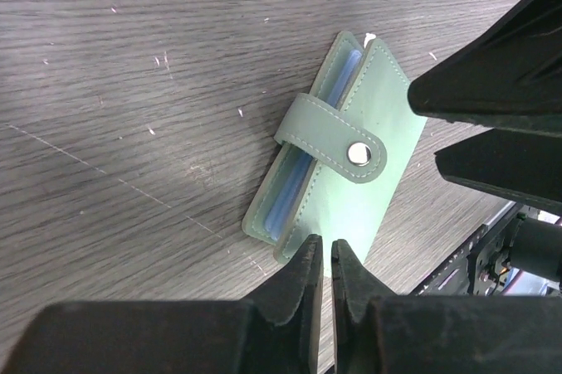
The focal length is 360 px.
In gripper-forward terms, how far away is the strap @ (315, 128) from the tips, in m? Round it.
Roughly 0.03 m

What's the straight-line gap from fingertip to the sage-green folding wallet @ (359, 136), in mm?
Roughly 46 mm

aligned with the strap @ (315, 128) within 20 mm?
No

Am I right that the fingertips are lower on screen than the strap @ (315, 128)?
Yes

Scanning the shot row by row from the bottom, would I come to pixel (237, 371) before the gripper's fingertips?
Yes

